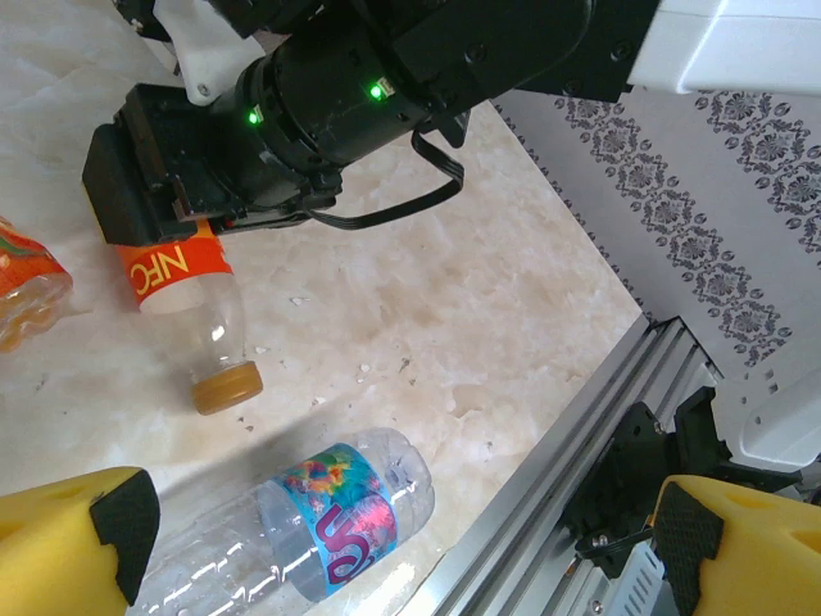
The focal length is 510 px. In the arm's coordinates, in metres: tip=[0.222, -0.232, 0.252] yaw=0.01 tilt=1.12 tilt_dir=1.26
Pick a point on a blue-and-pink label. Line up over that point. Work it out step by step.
Blue-and-pink label: at (340, 497)
Where the gripper would land: (174, 577)
Error right in the image: about 0.065 m
Error up in the image: about 0.038 m
Image right, in the arm's axes = (cos(yaw), sin(yaw)) = (cos(0.01), sin(0.01)) = (1.000, 0.010)
Image up, in the arm's axes = (-sin(yaw), cos(yaw)) = (-0.010, 1.000)
Move = error right * image right + error up * image up = 0.065 * (1.000, 0.010) + 0.038 * (-0.010, 1.000) = (0.065, 0.039) m
New position = tip + move = (0.222, -0.232) + (0.065, 0.039) = (0.287, -0.193) m
Distance to move = sqrt(0.065^2 + 0.039^2) = 0.076 m
Lined up already (within 0.02 m)? 0.076 >= 0.02, so no
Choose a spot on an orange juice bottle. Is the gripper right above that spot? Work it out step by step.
Orange juice bottle: at (35, 288)
Where the gripper would land: (174, 577)
Error right in the image: about -0.097 m
Error up in the image: about 0.118 m
Image right, in the arm's axes = (cos(yaw), sin(yaw)) = (cos(0.01), sin(0.01)) = (1.000, 0.010)
Image up, in the arm's axes = (-sin(yaw), cos(yaw)) = (-0.010, 1.000)
Move = error right * image right + error up * image up = -0.097 * (1.000, 0.010) + 0.118 * (-0.010, 1.000) = (-0.098, 0.117) m
New position = tip + move = (0.222, -0.232) + (-0.098, 0.117) = (0.124, -0.115) m
Distance to move = sqrt((-0.098)^2 + 0.117^2) = 0.153 m
Lined up (within 0.02 m)? 0.153 >= 0.02, so no
